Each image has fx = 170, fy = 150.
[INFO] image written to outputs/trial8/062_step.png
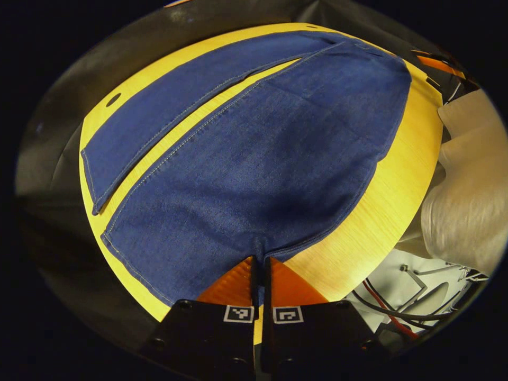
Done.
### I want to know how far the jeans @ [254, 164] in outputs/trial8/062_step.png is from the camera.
5.5 inches

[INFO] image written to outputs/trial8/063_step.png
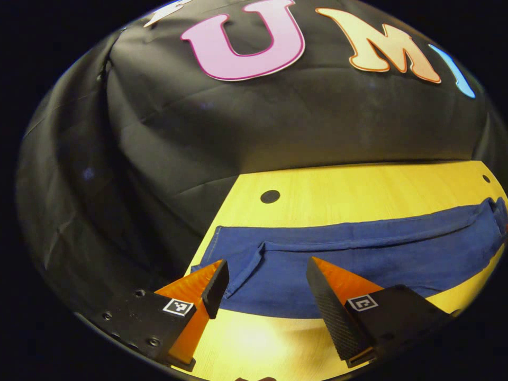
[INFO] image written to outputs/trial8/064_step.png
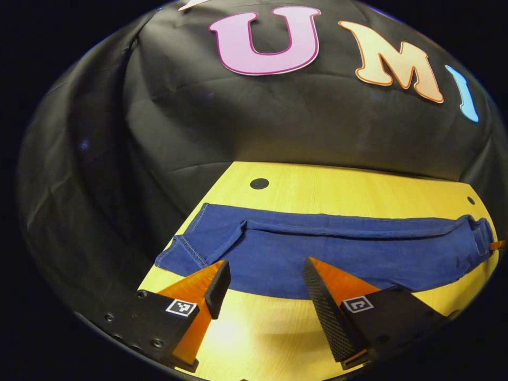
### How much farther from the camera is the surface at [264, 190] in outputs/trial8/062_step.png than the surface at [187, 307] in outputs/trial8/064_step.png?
2.8 inches

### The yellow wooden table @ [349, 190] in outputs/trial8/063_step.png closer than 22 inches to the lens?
yes

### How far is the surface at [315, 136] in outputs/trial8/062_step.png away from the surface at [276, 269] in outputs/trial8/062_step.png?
5.1 inches

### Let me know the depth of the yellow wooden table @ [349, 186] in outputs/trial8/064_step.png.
16.3 inches

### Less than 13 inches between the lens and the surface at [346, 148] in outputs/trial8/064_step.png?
no

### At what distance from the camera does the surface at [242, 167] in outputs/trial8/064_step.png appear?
23.0 inches

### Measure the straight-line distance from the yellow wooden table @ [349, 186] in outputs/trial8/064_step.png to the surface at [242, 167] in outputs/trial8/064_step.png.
14.0 inches

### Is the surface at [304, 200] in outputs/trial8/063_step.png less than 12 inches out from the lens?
no

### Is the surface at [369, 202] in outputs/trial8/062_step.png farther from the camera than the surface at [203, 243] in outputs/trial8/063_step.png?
no

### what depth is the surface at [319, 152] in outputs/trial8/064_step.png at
18.7 inches

